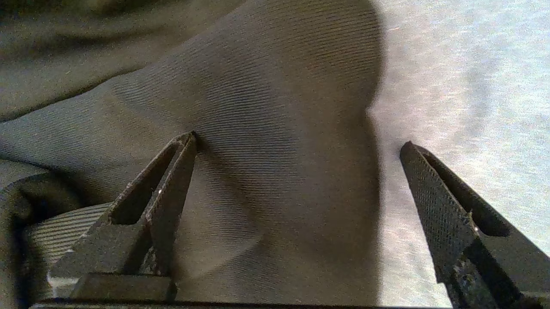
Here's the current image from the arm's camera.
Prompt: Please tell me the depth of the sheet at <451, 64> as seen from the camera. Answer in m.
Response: 0.117 metres.

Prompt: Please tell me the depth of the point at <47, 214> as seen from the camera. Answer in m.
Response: 0.118 metres.

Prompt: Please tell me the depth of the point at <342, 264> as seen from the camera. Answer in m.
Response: 0.122 metres.

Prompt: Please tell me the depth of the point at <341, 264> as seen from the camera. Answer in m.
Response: 0.122 metres.

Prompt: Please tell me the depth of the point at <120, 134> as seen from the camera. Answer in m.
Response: 0.120 metres.

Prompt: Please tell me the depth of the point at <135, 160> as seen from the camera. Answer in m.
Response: 0.123 metres.

